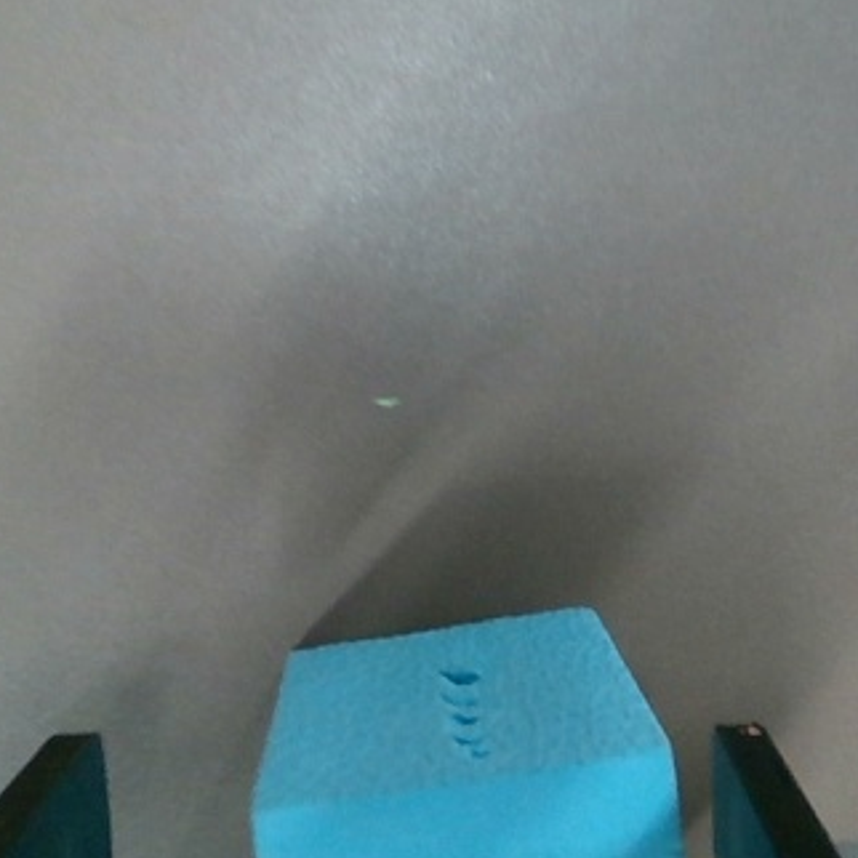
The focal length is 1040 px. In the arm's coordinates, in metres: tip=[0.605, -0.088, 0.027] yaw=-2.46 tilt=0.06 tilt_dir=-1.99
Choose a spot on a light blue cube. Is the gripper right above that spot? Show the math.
Light blue cube: at (462, 803)
Spot straight below the gripper: (412, 742)
Offset right in the image ≈ 0.007 m
Offset up in the image ≈ 0.002 m
Image right, in the arm's axes = (cos(yaw), sin(yaw)) = (cos(-2.46), sin(-2.46)) = (-0.777, -0.630)
Image up, in the arm's axes = (-sin(yaw), cos(yaw)) = (0.630, -0.777)
Move = offset right × image right + offset up × image up = 0.007 × (-0.777, -0.630) + 0.002 × (0.630, -0.777) = (-0.004, -0.006) m
Goal = tip + move = (0.605, -0.088) + (-0.004, -0.006) = (0.601, -0.094) m
Length of the move = √((-0.004)² + (-0.006)²) = 0.007 m
Lined up (within 0.02 m)? 0.007 < 0.02, so yes
